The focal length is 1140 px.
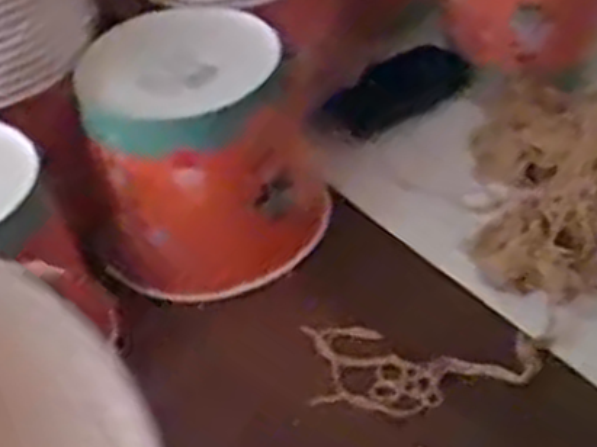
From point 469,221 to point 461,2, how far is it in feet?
0.675

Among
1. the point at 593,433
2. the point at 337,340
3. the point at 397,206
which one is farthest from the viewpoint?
the point at 397,206

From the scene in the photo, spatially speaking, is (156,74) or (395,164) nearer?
(156,74)

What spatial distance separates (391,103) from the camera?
38.44 inches

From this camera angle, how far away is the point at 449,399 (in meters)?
0.687

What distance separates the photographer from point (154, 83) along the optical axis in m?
0.759

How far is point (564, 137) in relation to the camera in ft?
2.775

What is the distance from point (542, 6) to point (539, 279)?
0.261 meters

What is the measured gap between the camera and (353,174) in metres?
0.900

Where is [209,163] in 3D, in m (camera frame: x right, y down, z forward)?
(-0.057, -0.039, 0.743)

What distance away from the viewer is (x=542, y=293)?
758mm

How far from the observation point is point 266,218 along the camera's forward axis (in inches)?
30.21

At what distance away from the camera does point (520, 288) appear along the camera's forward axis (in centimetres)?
76.1

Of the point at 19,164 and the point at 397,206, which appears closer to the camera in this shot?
the point at 19,164

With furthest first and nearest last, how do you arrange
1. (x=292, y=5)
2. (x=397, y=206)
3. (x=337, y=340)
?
(x=292, y=5), (x=397, y=206), (x=337, y=340)

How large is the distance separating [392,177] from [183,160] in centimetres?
21.3

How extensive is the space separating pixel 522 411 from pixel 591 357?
171 mm

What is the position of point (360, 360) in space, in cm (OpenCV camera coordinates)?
(4.0, 8.8, 72.7)

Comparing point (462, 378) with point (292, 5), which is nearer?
point (462, 378)

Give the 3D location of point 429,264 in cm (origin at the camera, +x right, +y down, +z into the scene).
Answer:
(9.4, 3.0, 81.1)

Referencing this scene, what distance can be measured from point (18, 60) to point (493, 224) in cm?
33.8

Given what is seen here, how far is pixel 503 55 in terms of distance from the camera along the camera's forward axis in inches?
36.77

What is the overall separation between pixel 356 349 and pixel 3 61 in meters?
0.291
